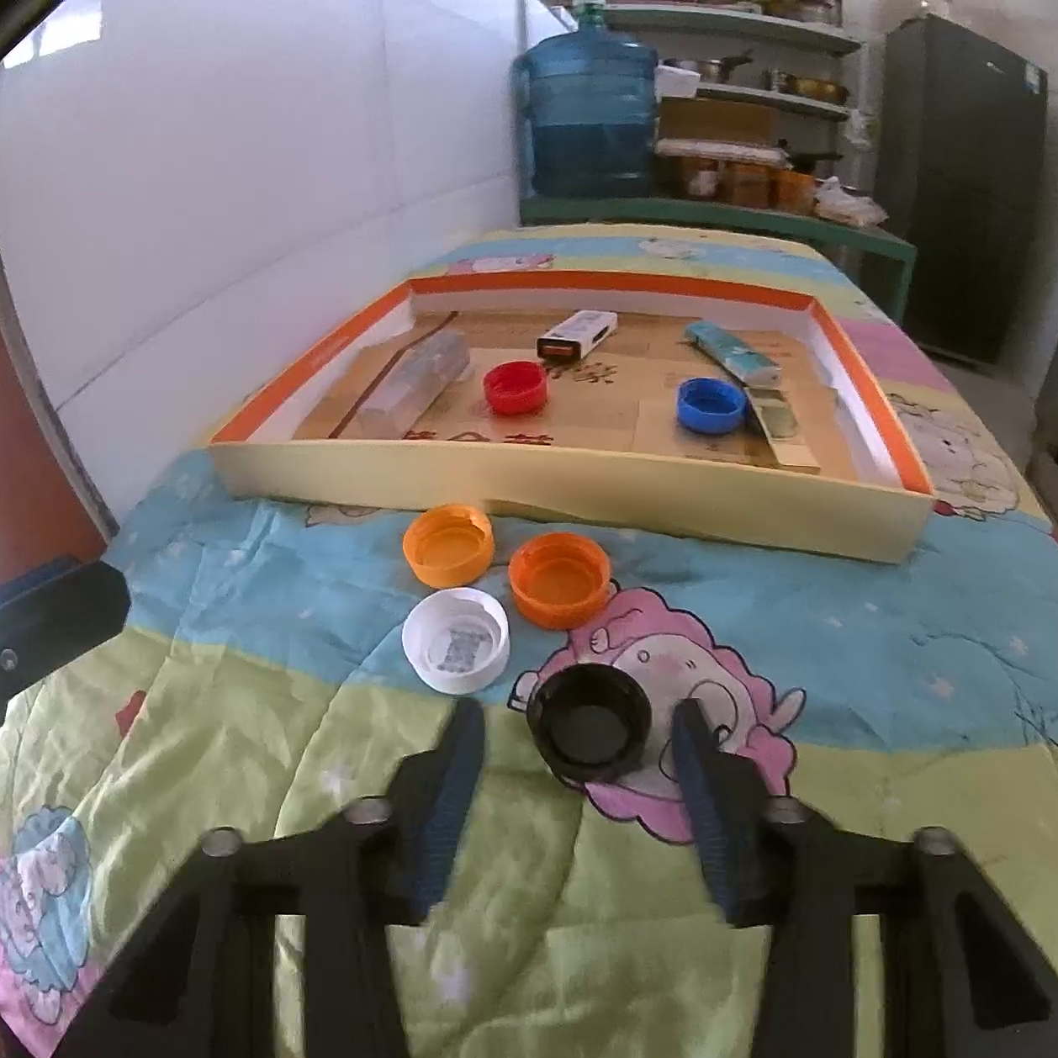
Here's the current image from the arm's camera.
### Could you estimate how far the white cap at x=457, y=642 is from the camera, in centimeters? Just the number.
15.0

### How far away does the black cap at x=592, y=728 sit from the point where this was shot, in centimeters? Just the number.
12.5

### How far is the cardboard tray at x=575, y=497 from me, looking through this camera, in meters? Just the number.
0.176

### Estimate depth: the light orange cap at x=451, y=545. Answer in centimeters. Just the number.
17.5

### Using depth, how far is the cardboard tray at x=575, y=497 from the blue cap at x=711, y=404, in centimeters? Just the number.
9.8

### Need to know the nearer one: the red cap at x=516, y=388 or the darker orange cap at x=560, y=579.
darker orange cap

